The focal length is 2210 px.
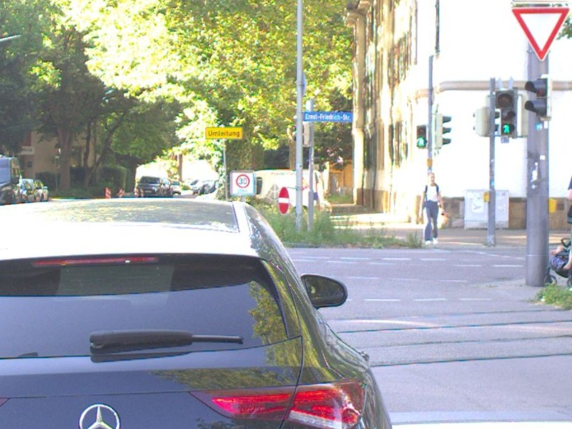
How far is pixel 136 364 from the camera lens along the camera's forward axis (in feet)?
19.6

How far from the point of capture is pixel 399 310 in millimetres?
25372

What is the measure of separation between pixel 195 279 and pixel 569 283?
21.3 m

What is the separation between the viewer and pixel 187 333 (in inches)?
240

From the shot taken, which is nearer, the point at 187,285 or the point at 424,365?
the point at 187,285

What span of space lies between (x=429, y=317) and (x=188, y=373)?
61.0ft

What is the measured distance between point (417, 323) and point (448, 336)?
1803mm

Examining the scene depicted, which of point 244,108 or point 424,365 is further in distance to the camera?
point 244,108

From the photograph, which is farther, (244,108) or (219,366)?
(244,108)

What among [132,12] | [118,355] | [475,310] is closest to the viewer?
[118,355]

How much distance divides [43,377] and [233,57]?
5898cm

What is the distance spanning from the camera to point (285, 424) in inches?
238

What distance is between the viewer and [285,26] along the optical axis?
219 ft

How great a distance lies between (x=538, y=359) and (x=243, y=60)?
47.7m

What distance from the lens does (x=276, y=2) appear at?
67038 millimetres

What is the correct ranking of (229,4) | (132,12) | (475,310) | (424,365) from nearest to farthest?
(424,365)
(475,310)
(229,4)
(132,12)

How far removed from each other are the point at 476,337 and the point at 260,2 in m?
41.3

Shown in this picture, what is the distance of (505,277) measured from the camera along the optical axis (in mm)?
32867

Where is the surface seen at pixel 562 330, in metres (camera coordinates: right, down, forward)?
(2.77, 1.16, 22.36)

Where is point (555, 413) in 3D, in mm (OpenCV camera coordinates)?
(1720, 1265, 14201)

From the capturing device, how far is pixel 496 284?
3149 cm

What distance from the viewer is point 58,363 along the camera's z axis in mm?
6042

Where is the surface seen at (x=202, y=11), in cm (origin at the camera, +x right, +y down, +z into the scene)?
(-241, -585, 6386)
